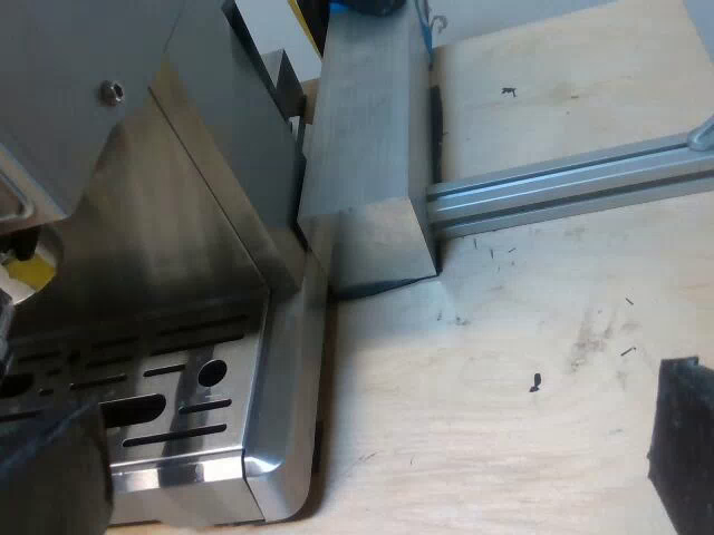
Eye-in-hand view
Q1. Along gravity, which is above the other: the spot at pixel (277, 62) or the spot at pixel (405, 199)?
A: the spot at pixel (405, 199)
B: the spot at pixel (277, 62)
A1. A

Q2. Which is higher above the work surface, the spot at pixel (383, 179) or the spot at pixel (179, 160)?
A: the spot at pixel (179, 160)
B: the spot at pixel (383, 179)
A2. A

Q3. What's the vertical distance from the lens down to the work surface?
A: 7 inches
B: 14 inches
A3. B

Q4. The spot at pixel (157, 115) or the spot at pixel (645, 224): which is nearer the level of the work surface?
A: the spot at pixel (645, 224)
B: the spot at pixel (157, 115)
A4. A

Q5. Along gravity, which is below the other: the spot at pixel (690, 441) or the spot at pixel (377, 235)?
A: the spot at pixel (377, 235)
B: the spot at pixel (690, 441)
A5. A

